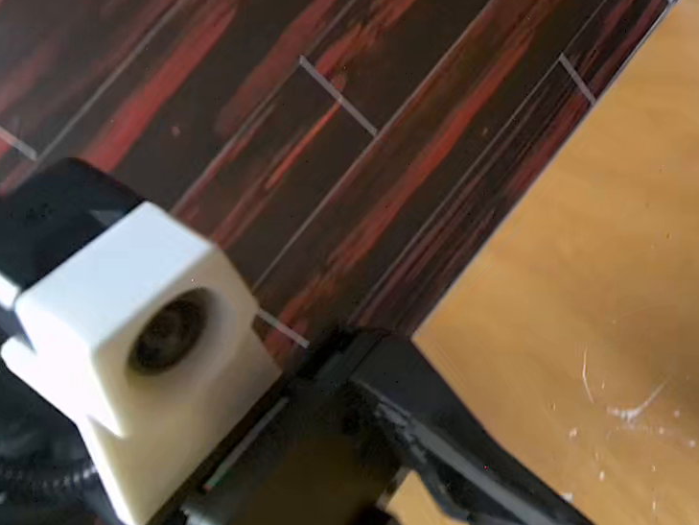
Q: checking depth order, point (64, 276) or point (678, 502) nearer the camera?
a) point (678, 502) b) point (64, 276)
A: b)
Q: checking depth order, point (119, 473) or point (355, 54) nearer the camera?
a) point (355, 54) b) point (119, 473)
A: b)
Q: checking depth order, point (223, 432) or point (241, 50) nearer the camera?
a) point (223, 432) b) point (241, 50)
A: a)
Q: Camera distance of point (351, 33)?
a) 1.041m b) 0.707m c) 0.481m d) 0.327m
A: b)
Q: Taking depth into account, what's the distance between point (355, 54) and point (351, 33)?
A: 0.021m
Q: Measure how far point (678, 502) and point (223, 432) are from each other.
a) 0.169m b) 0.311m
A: b)
